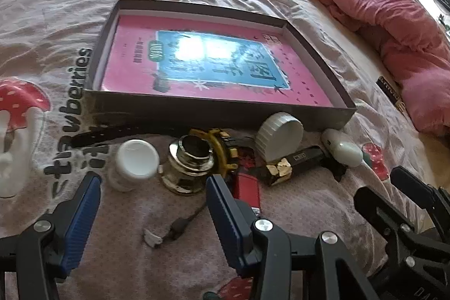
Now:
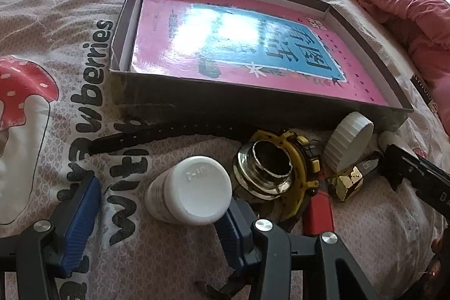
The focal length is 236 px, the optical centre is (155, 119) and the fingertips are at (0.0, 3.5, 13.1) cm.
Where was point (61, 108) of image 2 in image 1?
[52, 116]
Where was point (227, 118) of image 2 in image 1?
[173, 122]
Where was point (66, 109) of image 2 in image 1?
[55, 116]
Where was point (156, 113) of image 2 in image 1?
[118, 119]
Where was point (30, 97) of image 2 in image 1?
[30, 108]
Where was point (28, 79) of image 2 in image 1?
[28, 95]
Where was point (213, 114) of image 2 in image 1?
[161, 119]
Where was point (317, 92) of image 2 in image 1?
[255, 100]
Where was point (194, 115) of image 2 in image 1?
[146, 120]
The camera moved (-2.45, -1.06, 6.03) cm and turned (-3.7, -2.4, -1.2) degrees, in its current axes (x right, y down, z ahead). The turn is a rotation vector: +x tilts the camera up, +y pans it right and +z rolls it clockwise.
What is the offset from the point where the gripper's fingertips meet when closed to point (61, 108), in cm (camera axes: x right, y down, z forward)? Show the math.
Same point in image 1: (52, 116)
Lens distortion: small
With the camera's turn undone = (52, 116) rotated by (3.7, 2.4, 1.2) degrees = (64, 99)
Disparity in y = 99 − 108 = -9 px, too small to triangulate
Depth ≈ 13.6 cm
Right of the camera ≈ -5.7 cm
Down from the camera ≈ -0.7 cm
From the fingertips = (right, down, depth) − fingertips = (-5.7, -0.7, 13.6) − (0.0, 3.5, 13.1) = (-5.7, -4.2, 0.5) cm
Between the fingers? no
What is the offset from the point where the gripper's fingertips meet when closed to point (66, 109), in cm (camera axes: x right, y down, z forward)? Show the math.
Same point in image 1: (55, 116)
Lens distortion: small
With the camera's turn undone = (55, 116) rotated by (3.7, 2.4, 1.2) degrees = (66, 99)
Disparity in y = 99 − 109 = -10 px
Pixels from centre = 99 − 119 = -20 px
Depth = (focal length × move down − pixels from centre × move ahead) ÷ disparity = (236 × (-1.06) − (-20) × 6.03) ÷ (-10) = (-250.16 − (-120.6)) ÷ (-10) = -129.56 ÷ (-10) = 13.0 cm
Right of the camera ≈ -5.1 cm
Down from the camera ≈ -0.6 cm
From the fingertips = (right, down, depth) − fingertips = (-5.1, -0.6, 13.0) − (0.0, 3.5, 13.1) = (-5.1, -4.1, -0.1) cm
Between the fingers? no
